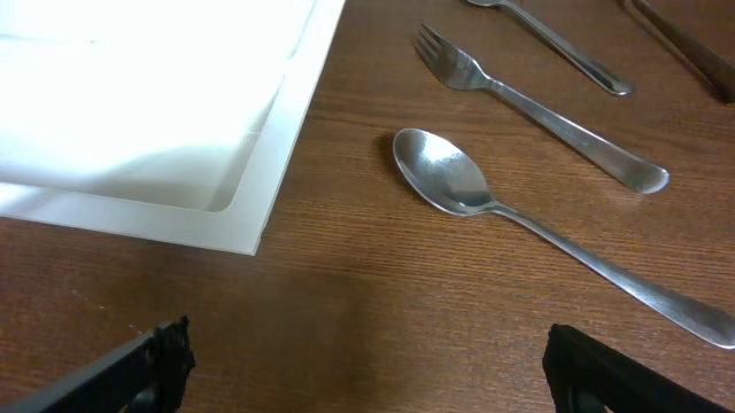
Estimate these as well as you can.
the depth at the surface at (247, 275)?
[1] 20 centimeters
[2] 11 centimeters

1

Depth ordering question: the surface at (370, 153) in front of the surface at (365, 251) relative to the camera?
[1] Yes
[2] No

2

Could you check which is nearer to the camera, the surface at (613, 156) or the surface at (67, 205)?
[1] the surface at (613, 156)
[2] the surface at (67, 205)

2

